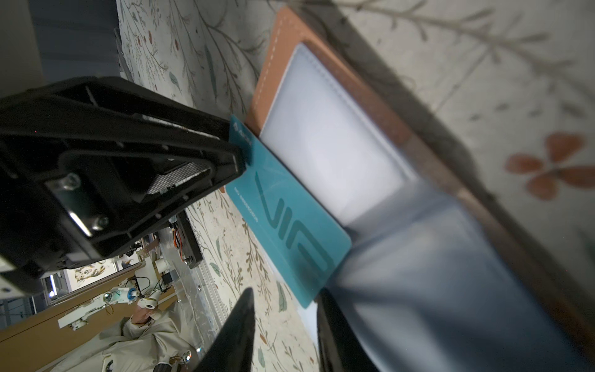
distance, fingertips to the teal credit card located at x=290, y=219 (inches)	1.4
